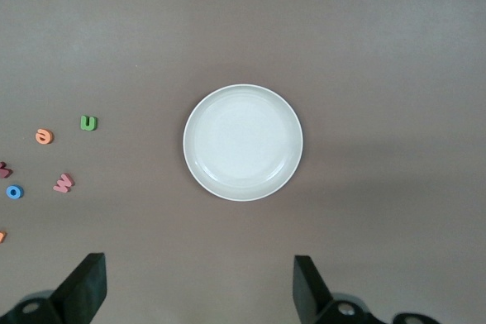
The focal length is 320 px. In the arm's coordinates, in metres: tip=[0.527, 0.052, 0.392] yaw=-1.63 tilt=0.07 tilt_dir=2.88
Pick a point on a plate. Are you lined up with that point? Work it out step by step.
Plate: pixel (242, 136)
Where the gripper would land: (218, 138)
Error right in the picture ~ 0.042 m
Error up in the picture ~ 0.003 m
Picture right, in the arm's axes = (cos(yaw), sin(yaw)) = (cos(-1.63), sin(-1.63)) = (-0.059, -0.998)
Picture up, in the arm's axes = (-sin(yaw), cos(yaw)) = (0.998, -0.059)
Move = error right * picture right + error up * picture up = 0.042 * (-0.059, -0.998) + 0.003 * (0.998, -0.059) = (0.001, -0.042) m
New position = tip + move = (0.527, 0.052) + (0.001, -0.042) = (0.528, 0.010) m
Length of the move = sqrt(0.001**2 + (-0.042)**2) = 0.042 m
Lined up (within 0.02 m)? 0.042 >= 0.02, so no
